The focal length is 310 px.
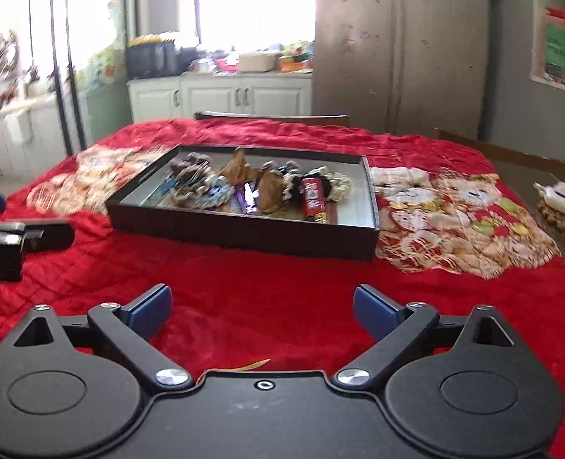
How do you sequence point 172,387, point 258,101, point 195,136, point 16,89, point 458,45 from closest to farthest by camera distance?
1. point 172,387
2. point 195,136
3. point 458,45
4. point 258,101
5. point 16,89

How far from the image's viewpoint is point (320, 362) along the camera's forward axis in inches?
8.32

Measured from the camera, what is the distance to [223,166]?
0.497 metres

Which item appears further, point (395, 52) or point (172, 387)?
point (395, 52)

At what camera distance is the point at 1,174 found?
96.88 inches

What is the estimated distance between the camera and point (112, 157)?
575 millimetres

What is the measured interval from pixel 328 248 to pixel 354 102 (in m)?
1.304

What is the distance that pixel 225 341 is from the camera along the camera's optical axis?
0.741 feet

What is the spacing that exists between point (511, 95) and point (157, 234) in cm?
154.2

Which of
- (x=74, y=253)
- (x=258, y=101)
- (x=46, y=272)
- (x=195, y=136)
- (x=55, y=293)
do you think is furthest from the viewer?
(x=258, y=101)

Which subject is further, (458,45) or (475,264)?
(458,45)

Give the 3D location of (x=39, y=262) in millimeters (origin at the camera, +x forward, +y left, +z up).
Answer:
(288, 292, -45)

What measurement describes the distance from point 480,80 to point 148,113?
2.152m

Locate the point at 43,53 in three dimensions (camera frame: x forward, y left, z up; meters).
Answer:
(2.260, 2.661, 1.951)

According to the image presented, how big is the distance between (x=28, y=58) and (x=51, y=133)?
5.286 feet

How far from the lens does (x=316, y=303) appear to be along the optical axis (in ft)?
0.872

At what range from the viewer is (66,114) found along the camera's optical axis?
5.081 ft

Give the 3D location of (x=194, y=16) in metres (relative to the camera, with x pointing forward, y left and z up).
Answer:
(1.973, 0.686, 1.695)

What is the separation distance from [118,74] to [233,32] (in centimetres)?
95.5

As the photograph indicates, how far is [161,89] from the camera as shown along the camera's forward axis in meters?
1.878

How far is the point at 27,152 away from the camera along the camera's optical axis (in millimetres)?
2185

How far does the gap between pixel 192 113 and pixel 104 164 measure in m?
1.561

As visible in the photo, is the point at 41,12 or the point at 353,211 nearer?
the point at 353,211
